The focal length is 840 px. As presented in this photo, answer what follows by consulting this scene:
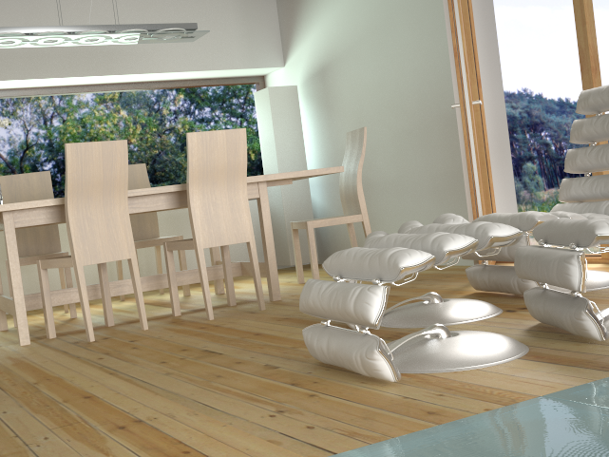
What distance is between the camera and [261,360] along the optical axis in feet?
10.4

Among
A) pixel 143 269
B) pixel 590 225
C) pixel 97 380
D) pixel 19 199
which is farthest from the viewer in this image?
pixel 143 269

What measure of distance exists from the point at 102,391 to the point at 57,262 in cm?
163

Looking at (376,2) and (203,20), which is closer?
(376,2)

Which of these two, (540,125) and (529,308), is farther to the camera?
(540,125)

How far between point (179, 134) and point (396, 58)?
226 cm

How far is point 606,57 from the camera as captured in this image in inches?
190

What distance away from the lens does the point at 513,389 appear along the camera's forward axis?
7.66 ft

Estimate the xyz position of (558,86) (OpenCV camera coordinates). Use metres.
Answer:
(5.85, -3.28, 20.10)

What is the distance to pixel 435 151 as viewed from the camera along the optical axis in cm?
594

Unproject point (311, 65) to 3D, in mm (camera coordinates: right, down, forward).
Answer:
(52, -1386, 7187)

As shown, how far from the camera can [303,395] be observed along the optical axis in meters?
2.52

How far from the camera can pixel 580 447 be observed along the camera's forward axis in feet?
5.88

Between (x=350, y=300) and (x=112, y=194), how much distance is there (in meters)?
2.18

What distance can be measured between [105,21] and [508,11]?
48.6 ft

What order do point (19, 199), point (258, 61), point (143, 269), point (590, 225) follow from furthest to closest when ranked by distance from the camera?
point (258, 61) > point (143, 269) > point (19, 199) > point (590, 225)

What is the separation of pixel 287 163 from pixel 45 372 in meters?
3.92

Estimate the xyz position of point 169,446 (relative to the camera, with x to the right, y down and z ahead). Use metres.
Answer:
(-0.35, 0.56, 2.13)

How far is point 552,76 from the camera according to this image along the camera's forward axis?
20.0 m

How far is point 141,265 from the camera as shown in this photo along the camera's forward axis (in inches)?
269

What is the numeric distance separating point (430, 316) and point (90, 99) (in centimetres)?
452

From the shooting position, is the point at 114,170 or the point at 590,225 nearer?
the point at 590,225

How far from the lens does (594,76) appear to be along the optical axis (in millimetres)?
4905
